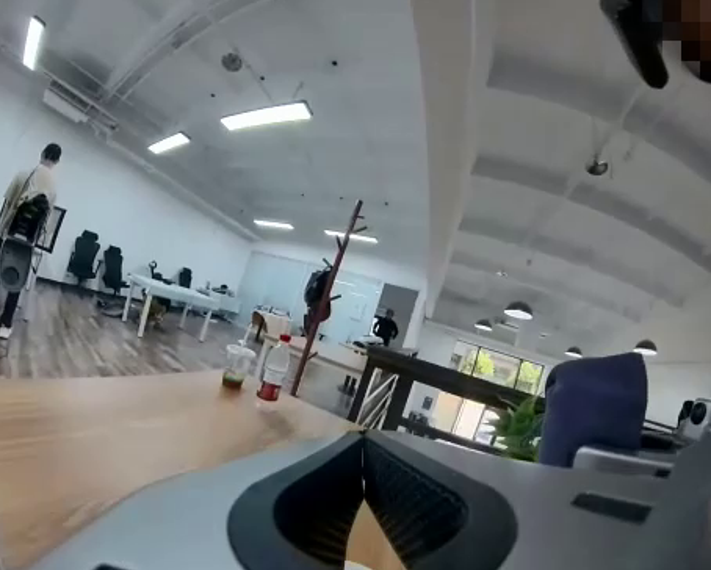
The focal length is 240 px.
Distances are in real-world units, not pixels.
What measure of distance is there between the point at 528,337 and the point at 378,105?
6.024 m

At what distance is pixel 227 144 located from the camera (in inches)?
149.94

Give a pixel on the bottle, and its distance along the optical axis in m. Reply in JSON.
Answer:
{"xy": [271, 370], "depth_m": 0.588}

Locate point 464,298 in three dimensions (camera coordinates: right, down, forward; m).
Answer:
(2.779, 0.293, 5.745)

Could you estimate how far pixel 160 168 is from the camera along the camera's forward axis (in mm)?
3884

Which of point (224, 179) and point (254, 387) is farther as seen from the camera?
point (224, 179)

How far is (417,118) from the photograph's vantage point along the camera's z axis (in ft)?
8.462

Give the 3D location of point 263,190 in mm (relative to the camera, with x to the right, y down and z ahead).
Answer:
(-2094, -2223, 5239)

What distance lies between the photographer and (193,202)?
494.3 cm

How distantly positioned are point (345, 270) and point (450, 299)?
9.074 feet

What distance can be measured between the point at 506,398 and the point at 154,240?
20.483 ft

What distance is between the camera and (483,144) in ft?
8.494

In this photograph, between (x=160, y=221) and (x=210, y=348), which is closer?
(x=210, y=348)

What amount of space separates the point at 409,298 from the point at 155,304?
4.940 meters

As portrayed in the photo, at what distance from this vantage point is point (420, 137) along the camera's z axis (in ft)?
9.358

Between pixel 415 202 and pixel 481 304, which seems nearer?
pixel 415 202

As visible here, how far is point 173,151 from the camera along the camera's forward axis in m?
4.008

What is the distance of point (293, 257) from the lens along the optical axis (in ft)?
19.116
